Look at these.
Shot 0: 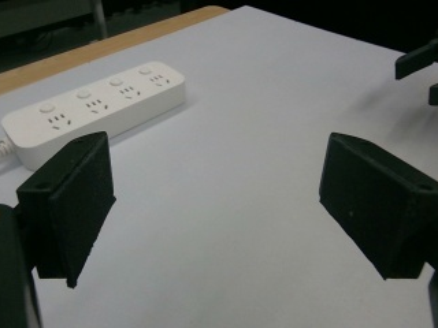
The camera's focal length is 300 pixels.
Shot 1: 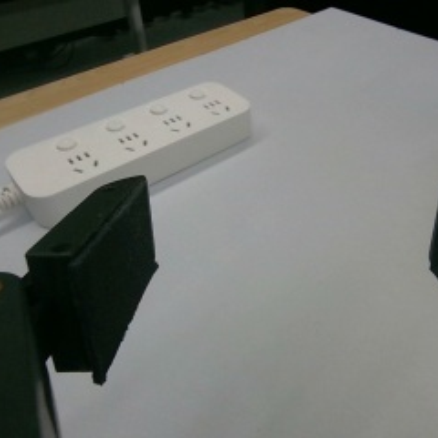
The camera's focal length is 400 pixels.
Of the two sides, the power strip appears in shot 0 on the left.
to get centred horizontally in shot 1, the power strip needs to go right.
